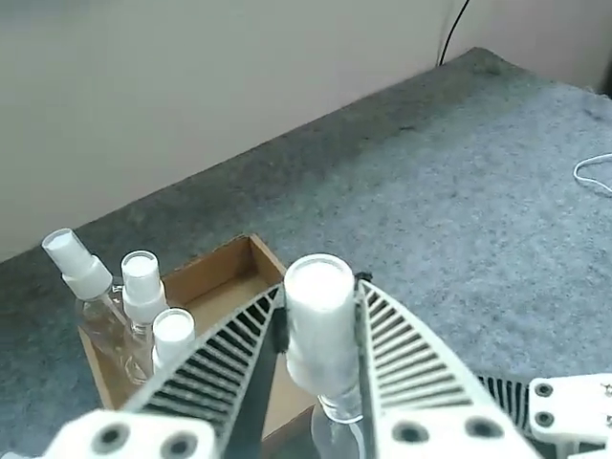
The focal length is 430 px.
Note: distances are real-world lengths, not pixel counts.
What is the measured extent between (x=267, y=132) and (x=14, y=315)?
32.0 centimetres

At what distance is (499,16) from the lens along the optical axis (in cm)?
64.2

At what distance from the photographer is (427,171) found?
478 mm

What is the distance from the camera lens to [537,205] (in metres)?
0.43

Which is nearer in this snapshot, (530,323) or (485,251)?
(530,323)

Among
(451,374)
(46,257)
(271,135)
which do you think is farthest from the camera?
(271,135)

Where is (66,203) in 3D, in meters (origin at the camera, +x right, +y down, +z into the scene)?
(-0.241, -0.026, 0.437)

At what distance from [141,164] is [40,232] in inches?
4.70

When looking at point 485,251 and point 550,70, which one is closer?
point 485,251

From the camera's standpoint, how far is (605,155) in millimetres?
472

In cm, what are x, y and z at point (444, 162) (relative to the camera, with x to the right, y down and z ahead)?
(15.6, -7.6, 48.8)

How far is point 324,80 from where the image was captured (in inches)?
20.92

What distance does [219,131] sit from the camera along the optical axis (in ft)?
1.60

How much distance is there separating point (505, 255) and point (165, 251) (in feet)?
1.04

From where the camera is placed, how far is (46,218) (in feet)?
1.42

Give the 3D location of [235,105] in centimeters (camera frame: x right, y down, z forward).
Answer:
(-7.8, -13.8, 48.2)

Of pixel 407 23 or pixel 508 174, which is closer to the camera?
pixel 508 174

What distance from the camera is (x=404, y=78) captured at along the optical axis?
1.990ft

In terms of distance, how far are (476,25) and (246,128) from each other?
381 mm

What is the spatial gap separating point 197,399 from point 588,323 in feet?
1.14

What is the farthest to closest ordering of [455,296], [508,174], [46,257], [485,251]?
[508,174] > [46,257] > [485,251] > [455,296]

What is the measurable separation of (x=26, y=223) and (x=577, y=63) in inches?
37.66

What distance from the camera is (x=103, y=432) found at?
74 millimetres
